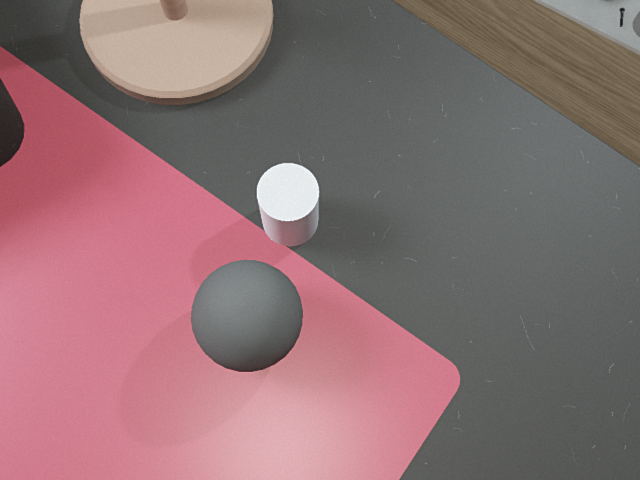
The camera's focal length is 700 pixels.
<question>Depth of pixel <179, 79> minus depth of pixel <290, 212>?
A: 57 mm
B: 14 mm
C: 28 mm
D: 7 mm</question>
<answer>A</answer>
<question>Relative to the camera, is the ball at <247, 315> farther off than pixel <145, 86>?
A: Yes
B: No</question>
<answer>B</answer>
<question>Report the depth value at the cylinder at <288, 204>.
A: 996 mm
B: 506 mm
C: 710 mm
D: 361 mm</question>
<answer>D</answer>
